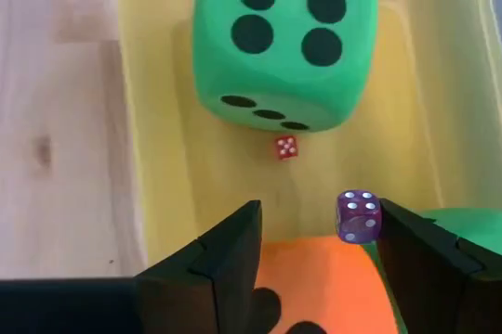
So to get the yellow tray @ [138, 159] to the orange die @ [319, 288], are we moving it closer to the camera or farther from the camera?

closer

Check this for me: is the small purple die @ [357, 215] wider than 3 cm? Reply YES or NO.

NO

The yellow tray @ [138, 159] is the destination. Which way should the small red die @ [286, 147] be pushed: left or right?

left

I'm trying to figure out the layout here. Is the yellow tray @ [138, 159] on the left or the right of the small purple die @ [357, 215] in the photo?

left

In the image, to move the small red die @ [286, 147] to the small purple die @ [357, 215], is the direction down or up?

down

Horizontal position check: is the orange die @ [319, 288] right or left of the yellow tray @ [138, 159] in the image?

right

Is the yellow tray @ [138, 159] a place that the small purple die @ [357, 215] reaches by moving closer to the camera or farther from the camera?

farther

